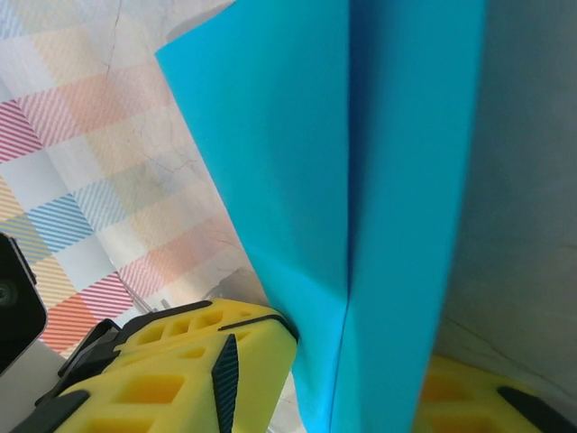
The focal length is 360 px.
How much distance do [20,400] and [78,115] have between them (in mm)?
181

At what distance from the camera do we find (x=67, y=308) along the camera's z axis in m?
0.658

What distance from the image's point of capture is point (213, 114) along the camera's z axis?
93 millimetres

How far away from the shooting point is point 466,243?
5.7 cm

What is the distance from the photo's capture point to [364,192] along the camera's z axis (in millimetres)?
62

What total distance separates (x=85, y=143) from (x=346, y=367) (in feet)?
0.894

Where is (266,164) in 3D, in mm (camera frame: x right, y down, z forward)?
(-4, -13, 85)

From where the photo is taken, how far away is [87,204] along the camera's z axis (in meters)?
0.495

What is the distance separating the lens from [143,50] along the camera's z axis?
114 millimetres

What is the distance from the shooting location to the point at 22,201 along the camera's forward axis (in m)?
0.602

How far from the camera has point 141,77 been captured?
0.411ft

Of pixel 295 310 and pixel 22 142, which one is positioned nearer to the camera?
pixel 295 310

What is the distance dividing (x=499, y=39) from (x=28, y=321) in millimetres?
162

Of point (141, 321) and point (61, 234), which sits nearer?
point (141, 321)

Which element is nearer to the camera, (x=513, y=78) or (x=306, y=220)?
(x=513, y=78)

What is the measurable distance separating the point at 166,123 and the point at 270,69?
0.074 metres

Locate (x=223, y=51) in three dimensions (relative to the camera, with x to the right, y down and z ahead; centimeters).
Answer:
(-1.3, -3.6, 7.6)

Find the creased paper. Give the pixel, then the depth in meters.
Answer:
[306,162], 0.073 meters
